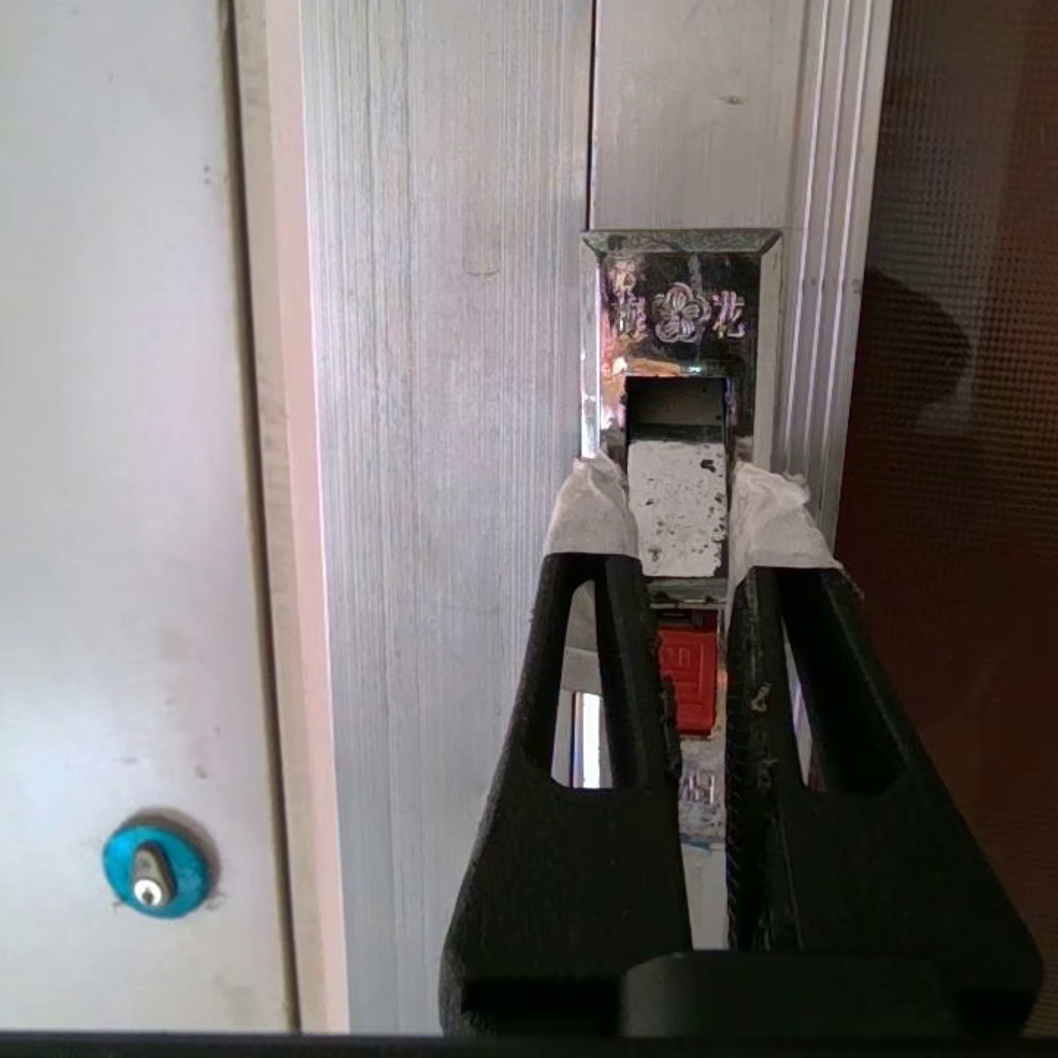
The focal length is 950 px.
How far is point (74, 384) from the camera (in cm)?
35.1
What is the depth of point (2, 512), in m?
0.369
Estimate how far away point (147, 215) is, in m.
0.329
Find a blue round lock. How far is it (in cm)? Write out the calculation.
Pixel: (160, 839)
Endpoints: (105, 869), (209, 869)
Span in pixels = 209 − 105 = 104 px
Real span ≈ 4.6 cm
Distance = focal length × real span / span in pixels = 950 × 4.6 / 104 = 42.0 cm
